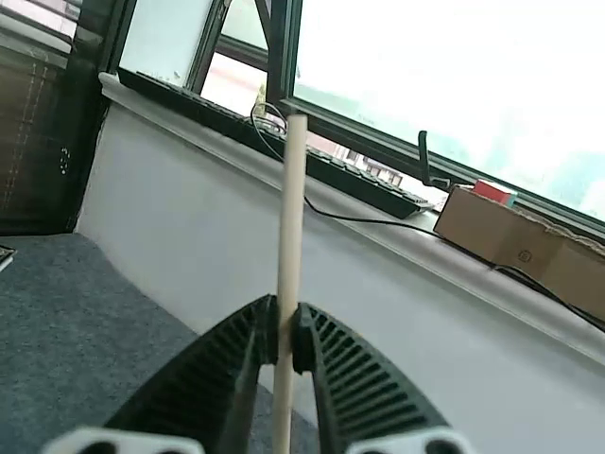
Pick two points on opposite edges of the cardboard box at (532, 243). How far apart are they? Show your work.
Real span ≈ 4.4 cm
Edges: (521, 268), (544, 220)
Apparent span = √((544 - 521)² + (268 - 220)²) = 53 px
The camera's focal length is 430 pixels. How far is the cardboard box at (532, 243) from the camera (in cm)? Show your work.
Depth = focal length × real span / apparent span = 430 × 4.4 / 53 = 35.7 cm
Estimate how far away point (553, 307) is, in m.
0.35
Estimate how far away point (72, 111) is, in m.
0.60
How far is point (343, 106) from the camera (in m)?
0.85
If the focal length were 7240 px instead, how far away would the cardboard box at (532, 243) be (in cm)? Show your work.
Depth = focal length × real span / apparent span = 7240 × 4.4 / 53 = 601.1 cm
